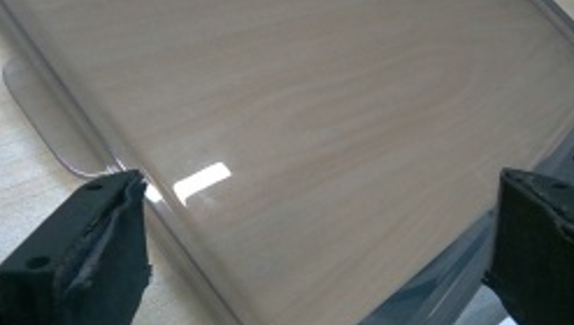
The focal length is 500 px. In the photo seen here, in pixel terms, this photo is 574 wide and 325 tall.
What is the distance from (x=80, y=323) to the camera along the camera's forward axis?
6.7 centimetres

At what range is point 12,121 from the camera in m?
0.136

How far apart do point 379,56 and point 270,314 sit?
139mm

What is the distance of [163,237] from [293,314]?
0.043 meters

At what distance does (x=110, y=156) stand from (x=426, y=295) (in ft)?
0.371

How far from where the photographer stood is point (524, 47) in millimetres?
308

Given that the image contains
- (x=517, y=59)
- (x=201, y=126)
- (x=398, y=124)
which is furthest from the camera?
(x=517, y=59)

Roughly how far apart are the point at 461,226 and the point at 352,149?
0.177ft

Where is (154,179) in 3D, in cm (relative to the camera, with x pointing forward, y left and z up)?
(14.7, 3.9, -0.5)

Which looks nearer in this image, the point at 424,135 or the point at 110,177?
the point at 110,177

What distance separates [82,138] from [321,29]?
0.122m

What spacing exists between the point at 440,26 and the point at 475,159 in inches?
3.43

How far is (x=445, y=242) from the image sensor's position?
191 millimetres

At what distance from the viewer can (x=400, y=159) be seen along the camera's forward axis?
0.204 metres

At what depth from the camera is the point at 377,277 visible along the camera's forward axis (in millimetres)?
167

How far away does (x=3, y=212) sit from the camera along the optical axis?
12.3 centimetres

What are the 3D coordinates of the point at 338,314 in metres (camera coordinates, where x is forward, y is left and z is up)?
(0.153, -0.015, -0.046)

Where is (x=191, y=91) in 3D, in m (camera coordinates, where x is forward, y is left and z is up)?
(0.171, 0.033, 0.024)

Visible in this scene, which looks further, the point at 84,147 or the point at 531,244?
the point at 84,147

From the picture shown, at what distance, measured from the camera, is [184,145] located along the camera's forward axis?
15.8 cm

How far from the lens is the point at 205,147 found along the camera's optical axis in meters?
0.162

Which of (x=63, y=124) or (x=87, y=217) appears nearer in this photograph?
(x=87, y=217)

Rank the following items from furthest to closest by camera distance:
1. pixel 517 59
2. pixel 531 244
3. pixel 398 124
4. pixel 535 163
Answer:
pixel 517 59, pixel 535 163, pixel 398 124, pixel 531 244
